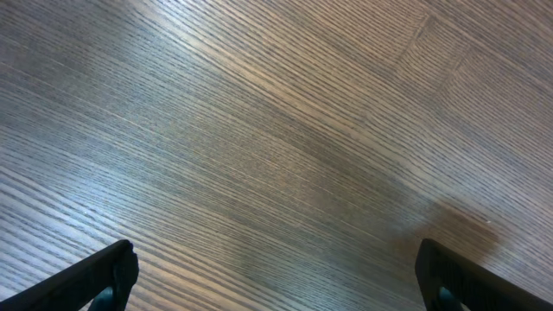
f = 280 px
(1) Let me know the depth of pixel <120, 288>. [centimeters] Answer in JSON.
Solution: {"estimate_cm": 8.7}
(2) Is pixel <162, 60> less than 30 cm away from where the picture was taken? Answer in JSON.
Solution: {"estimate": true}
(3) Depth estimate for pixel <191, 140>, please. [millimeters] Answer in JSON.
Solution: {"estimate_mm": 184}
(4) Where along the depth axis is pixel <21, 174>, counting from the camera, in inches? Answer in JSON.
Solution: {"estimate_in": 7.0}
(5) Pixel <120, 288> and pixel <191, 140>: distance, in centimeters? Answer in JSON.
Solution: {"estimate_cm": 11.0}
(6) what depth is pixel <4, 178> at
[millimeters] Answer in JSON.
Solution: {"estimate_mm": 178}
